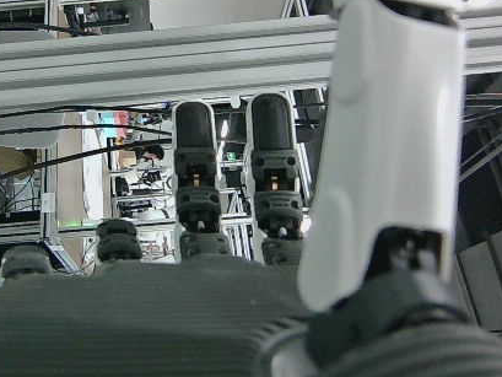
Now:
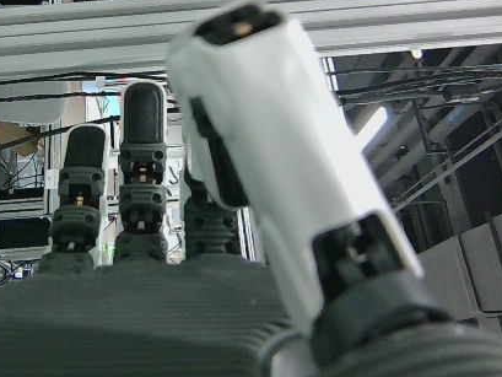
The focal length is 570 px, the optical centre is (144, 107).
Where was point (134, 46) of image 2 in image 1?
[124, 79]
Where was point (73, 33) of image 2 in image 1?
[64, 68]
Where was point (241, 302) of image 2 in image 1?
on the gripper
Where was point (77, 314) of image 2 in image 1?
on the gripper
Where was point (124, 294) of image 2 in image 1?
on the gripper
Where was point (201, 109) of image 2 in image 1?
moved
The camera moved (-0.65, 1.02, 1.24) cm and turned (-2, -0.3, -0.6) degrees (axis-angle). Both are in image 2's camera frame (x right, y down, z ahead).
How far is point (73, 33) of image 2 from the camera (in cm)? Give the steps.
In image 1: (64, 68)
Lens distortion: small
With the camera's turn undone = (64, 68) rotated by (2, 0.3, 0.6) degrees = (67, 47)
Parallax in y = 47 - 33 = 14 px
Pixels from centre = 47 - 107 = -60 px
Depth = (focal length * move down - pixels from centre * move ahead) / parallax = (570 * 1.02 - (-60) * 1.24) / 14 = (581.4 - (-74.4)) / 14 = 655.8 / 14 = 46.8 cm
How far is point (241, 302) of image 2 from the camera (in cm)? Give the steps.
In image 1: it moves with the camera, so can't triangulate
Depth ≈ 9.3 cm
